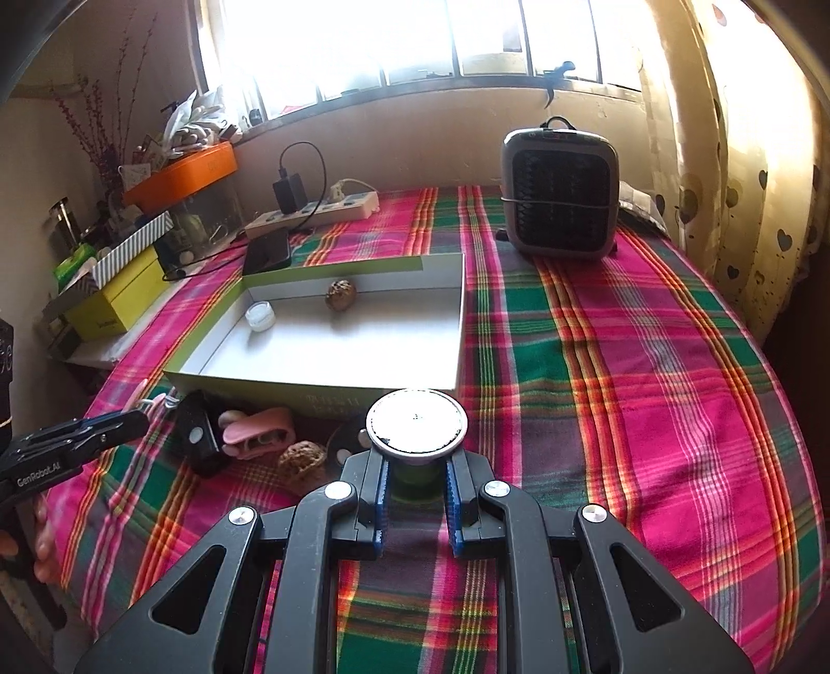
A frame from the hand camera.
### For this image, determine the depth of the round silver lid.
Approx. 0.104 m

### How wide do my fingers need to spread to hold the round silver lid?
Approx. 0.034 m

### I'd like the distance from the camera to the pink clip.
Approx. 0.173 m

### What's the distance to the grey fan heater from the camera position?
Approx. 0.250 m

